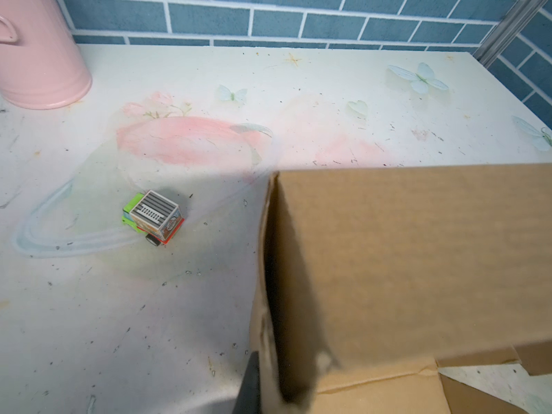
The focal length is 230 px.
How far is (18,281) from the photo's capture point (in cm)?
17.0

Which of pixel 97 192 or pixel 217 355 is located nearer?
pixel 217 355

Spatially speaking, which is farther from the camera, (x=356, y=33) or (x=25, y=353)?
(x=356, y=33)

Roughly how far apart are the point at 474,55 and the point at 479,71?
12.0 cm

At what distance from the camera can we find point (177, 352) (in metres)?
0.169

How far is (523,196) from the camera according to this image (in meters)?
0.074

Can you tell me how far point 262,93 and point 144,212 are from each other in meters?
0.251

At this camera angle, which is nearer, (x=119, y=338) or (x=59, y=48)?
(x=119, y=338)

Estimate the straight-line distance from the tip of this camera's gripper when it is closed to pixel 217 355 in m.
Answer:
0.107

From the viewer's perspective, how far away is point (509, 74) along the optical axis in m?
0.598

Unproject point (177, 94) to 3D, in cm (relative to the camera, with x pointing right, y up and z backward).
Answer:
(-13.5, 14.1, -32.0)

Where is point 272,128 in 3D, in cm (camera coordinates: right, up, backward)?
(-0.7, 9.7, -32.3)

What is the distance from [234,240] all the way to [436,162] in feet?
1.047

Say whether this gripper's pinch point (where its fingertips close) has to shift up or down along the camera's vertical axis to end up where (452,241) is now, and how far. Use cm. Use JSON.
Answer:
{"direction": "up", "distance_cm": 5.0}

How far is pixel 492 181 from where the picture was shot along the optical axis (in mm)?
78

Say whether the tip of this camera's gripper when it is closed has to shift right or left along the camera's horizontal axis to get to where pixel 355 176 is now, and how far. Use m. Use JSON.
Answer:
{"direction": "right", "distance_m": 0.030}

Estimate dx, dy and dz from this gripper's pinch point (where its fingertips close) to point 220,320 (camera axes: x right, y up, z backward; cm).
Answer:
(-4.1, -3.1, -9.7)

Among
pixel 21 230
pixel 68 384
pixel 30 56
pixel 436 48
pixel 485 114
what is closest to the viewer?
pixel 68 384

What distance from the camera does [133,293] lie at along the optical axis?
0.184m

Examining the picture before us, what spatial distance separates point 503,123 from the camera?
1.508ft

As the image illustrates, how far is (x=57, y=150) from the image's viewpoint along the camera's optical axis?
0.779 feet

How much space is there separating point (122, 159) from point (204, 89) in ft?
0.496

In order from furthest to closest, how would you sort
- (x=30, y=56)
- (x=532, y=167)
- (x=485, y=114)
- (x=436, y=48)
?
(x=436, y=48)
(x=485, y=114)
(x=30, y=56)
(x=532, y=167)

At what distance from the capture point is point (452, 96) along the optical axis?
18.57 inches

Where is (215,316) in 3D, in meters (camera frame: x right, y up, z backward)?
(-0.052, -0.087, -0.188)

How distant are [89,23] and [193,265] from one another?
0.364 metres

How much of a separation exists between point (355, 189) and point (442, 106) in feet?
1.615
